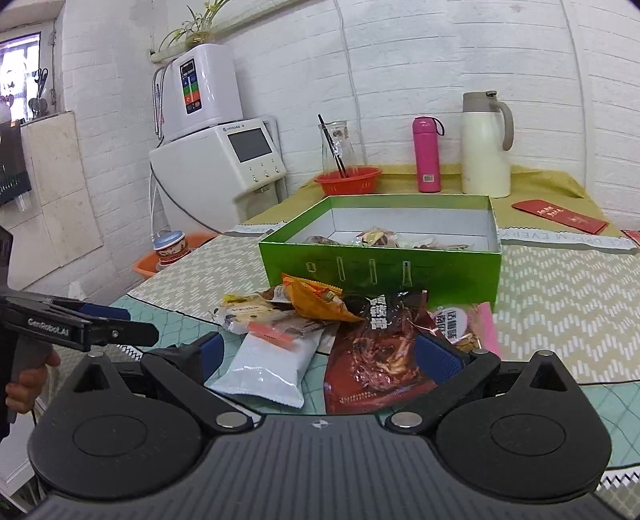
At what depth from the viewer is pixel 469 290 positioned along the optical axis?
26.4 centimetres

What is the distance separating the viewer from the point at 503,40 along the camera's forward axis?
1.666ft

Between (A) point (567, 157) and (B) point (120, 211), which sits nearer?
(A) point (567, 157)

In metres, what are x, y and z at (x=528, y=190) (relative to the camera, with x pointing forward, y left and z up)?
(0.626, -0.539, 0.181)

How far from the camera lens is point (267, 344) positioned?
0.251 m

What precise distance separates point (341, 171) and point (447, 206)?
0.397 meters

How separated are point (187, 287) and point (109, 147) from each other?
33.25 inches

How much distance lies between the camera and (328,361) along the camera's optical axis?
24.9cm

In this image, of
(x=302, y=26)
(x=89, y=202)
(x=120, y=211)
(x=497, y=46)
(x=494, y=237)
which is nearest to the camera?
(x=494, y=237)

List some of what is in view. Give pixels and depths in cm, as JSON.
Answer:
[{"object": "dark red packet", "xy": [376, 356], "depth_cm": 22.9}, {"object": "white packet", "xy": [272, 364], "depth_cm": 23.2}, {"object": "green box", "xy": [380, 264], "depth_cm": 30.0}, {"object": "orange bag", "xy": [316, 300], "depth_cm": 26.3}]

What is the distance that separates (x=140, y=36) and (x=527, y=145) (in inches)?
58.77

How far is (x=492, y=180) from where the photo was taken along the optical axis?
60.8 cm

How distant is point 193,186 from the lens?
894 millimetres

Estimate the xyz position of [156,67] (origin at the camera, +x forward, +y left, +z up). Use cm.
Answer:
(93.4, 71.0, 82.7)

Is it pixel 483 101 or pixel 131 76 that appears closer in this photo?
pixel 483 101

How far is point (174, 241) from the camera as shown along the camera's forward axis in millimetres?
814

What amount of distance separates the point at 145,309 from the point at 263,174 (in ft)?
1.930

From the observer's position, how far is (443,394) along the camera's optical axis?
6.5 centimetres
